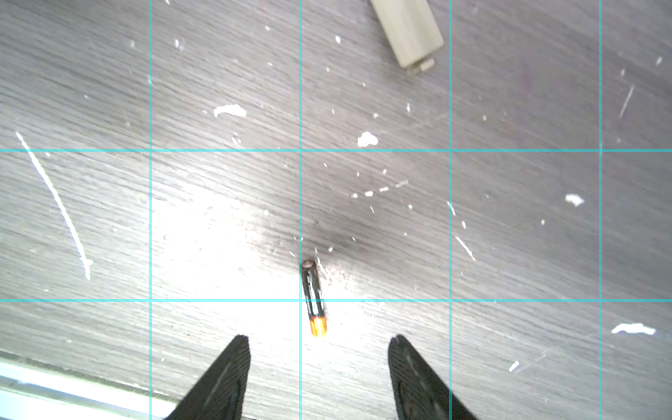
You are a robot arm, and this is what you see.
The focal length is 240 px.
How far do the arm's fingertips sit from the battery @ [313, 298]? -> 49 millimeters
